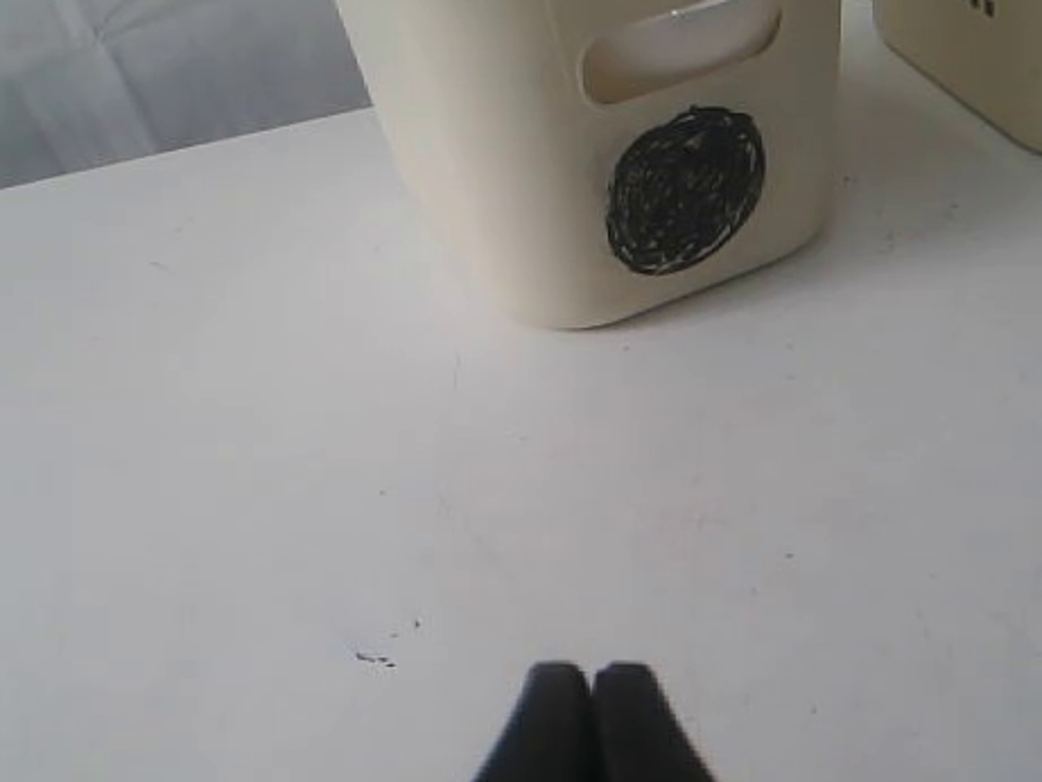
> Is the width of the black scribbled circle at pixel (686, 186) too great for fingers that open to 5 centimeters? Write 1 for yes and 0 for no.
1
> What camera-frame translation would place the circle bin at pixel (595, 193) exactly where the black scribbled circle at pixel (686, 186) is (left/right, up/down, forward/back)?
3.4 centimeters right, 0.5 centimeters up, 1.2 centimeters forward.
